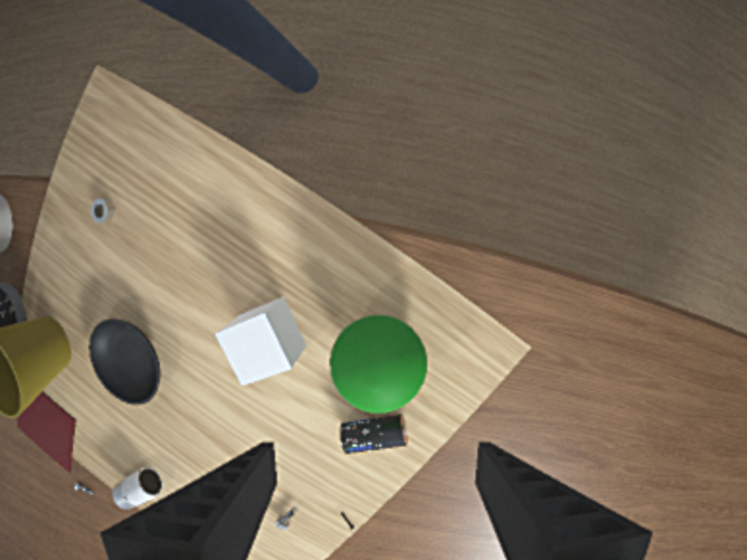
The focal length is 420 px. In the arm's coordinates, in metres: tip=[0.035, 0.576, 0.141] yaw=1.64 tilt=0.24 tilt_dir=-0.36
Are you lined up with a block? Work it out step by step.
Block: at (262, 341)
Where the gripper would land: (394, 352)
Gap right in the image: about -0.090 m
Gap up in the image: about -0.003 m
Image right, in the arm's axes = (cos(yaw), sin(yaw)) = (cos(1.64), sin(1.64)) = (-0.069, 0.998)
Image up, in the arm's axes = (-sin(yaw), cos(yaw)) = (-0.998, -0.069)
Move = gap right * image right + gap up * image up = -0.090 * (-0.069, 0.998) + (-0.003) * (-0.998, -0.069) = (0.009, -0.090) m
New position = tip + move = (0.035, 0.576) + (0.009, -0.090) = (0.044, 0.486) m
Length of the move = sqrt(0.009^2 + (-0.090)^2) = 0.090 m
Lined up (within 0.02 m)? 0.090 >= 0.02, so no
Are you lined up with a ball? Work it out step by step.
Ball: at (378, 364)
Where the gripper would land: (394, 352)
Gap right in the image: about -0.009 m
Gap up in the image: about -0.005 m
Image right, in the arm's axes = (cos(yaw), sin(yaw)) = (cos(1.64), sin(1.64)) = (-0.069, 0.998)
Image up, in the arm's axes = (-sin(yaw), cos(yaw)) = (-0.998, -0.069)
Move = gap right * image right + gap up * image up = -0.009 * (-0.069, 0.998) + (-0.005) * (-0.998, -0.069) = (0.006, -0.009) m
New position = tip + move = (0.035, 0.576) + (0.006, -0.009) = (0.041, 0.567) m
Length of the move = sqrt(0.006^2 + (-0.009)^2) = 0.011 m
Lined up (within 0.02 m)? 0.011 < 0.02, so yes
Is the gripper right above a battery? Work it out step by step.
Battery: at (374, 433)
Where the gripper would land: (394, 352)
Gap right in the image: about -0.016 m
Gap up in the image: about -0.083 m
Image right, in the arm's axes = (cos(yaw), sin(yaw)) = (cos(1.64), sin(1.64)) = (-0.069, 0.998)
Image up, in the arm's axes = (-sin(yaw), cos(yaw)) = (-0.998, -0.069)
Move = gap right * image right + gap up * image up = -0.016 * (-0.069, 0.998) + (-0.083) * (-0.998, -0.069) = (0.084, -0.010) m
New position = tip + move = (0.035, 0.576) + (0.084, -0.010) = (0.119, 0.566) m
Length of the move = sqrt(0.084^2 + (-0.010)^2) = 0.085 m
Lined up (within 0.02 m)? 0.085 >= 0.02, so no
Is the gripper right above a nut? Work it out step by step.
Nut: at (99, 210)
Where the gripper would land: (394, 352)
Gap right in the image: about -0.257 m
Gap up in the image: about 0.094 m
Image right, in the arm's axes = (cos(yaw), sin(yaw)) = (cos(1.64), sin(1.64)) = (-0.069, 0.998)
Image up, in the arm's axes = (-sin(yaw), cos(yaw)) = (-0.998, -0.069)
Move = gap right * image right + gap up * image up = -0.257 * (-0.069, 0.998) + 0.094 * (-0.998, -0.069) = (-0.076, -0.263) m
New position = tip + move = (0.035, 0.576) + (-0.076, -0.263) = (-0.041, 0.313) m
Length of the move = sqrt((-0.076)^2 + (-0.263)^2) = 0.274 m
Lined up (within 0.02 m)? 0.274 >= 0.02, so no
